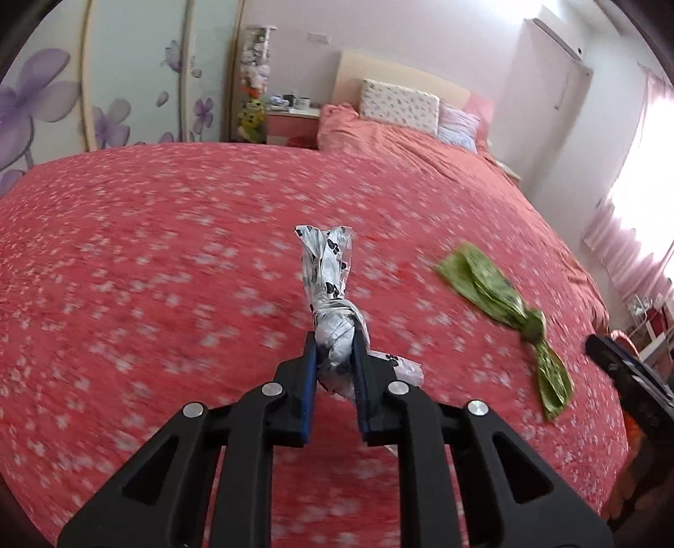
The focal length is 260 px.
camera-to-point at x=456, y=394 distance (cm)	15
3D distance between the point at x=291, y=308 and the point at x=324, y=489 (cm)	12
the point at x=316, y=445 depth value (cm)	12
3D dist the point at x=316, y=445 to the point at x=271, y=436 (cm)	7
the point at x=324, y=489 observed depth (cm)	10
